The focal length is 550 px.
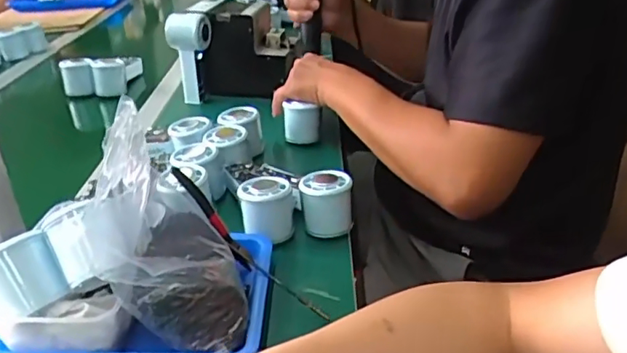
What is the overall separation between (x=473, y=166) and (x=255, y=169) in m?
0.25

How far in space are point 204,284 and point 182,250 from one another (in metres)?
0.05

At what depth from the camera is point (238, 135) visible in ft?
2.28

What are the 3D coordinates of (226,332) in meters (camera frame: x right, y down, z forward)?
(-0.069, 0.124, 0.437)

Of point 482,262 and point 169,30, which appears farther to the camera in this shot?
point 169,30

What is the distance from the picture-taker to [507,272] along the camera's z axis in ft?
2.42

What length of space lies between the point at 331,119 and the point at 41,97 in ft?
2.68

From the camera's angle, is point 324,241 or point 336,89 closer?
point 324,241

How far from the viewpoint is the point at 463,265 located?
0.75m

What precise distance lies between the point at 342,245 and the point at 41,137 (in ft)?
3.21

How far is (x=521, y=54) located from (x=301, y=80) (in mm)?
311

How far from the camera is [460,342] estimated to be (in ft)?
1.28

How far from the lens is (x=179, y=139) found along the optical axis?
2.329ft

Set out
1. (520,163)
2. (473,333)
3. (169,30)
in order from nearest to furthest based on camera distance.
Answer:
(473,333), (520,163), (169,30)

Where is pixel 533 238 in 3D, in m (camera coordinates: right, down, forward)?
(0.287, 0.081, 0.717)

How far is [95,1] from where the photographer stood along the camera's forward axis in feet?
5.35

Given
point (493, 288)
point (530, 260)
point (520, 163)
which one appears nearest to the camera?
point (493, 288)

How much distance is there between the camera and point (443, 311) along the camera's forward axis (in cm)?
40.3

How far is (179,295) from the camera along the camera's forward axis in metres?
0.41

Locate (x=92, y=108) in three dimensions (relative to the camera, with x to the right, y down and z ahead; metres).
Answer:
(-0.392, -0.121, 0.984)

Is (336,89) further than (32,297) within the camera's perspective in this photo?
Yes

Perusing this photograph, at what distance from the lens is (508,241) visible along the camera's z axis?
2.378 feet

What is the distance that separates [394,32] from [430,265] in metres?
0.39
